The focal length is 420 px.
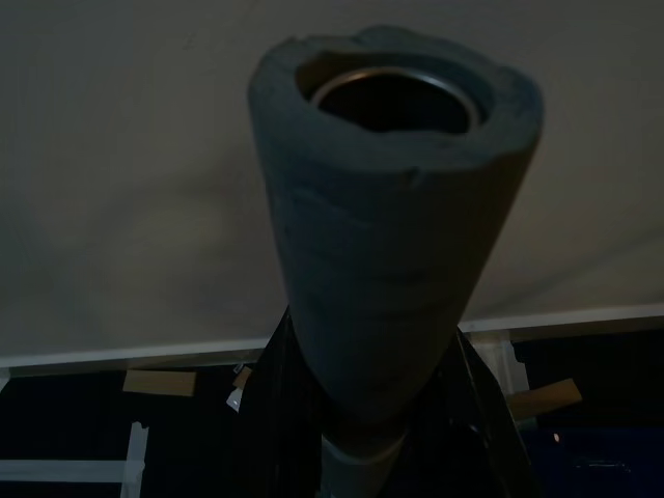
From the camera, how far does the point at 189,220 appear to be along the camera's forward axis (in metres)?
0.29

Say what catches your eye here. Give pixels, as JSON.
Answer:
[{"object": "grey foam-wrapped handle", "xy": [394, 227]}, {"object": "broom handle", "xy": [390, 206]}]

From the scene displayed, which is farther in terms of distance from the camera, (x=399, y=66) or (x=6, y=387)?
(x=6, y=387)

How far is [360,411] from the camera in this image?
7.0 centimetres

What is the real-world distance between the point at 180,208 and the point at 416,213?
254 mm

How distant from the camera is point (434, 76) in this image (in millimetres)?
63

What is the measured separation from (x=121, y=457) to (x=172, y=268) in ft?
1.68

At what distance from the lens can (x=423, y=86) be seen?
0.209 feet

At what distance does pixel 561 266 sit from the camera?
0.41 meters

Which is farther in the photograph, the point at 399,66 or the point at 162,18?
the point at 162,18

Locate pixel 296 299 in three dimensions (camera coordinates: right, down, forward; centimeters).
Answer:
(-0.6, 0.7, 5.9)

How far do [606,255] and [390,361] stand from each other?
0.42m

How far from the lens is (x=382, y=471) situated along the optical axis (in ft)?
0.28

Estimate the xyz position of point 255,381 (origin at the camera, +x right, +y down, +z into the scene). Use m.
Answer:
(-0.013, 0.021, 0.068)

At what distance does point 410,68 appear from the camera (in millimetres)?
64

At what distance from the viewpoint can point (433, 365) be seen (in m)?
0.07

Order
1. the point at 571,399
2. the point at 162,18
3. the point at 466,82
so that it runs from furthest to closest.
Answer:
the point at 571,399 → the point at 162,18 → the point at 466,82
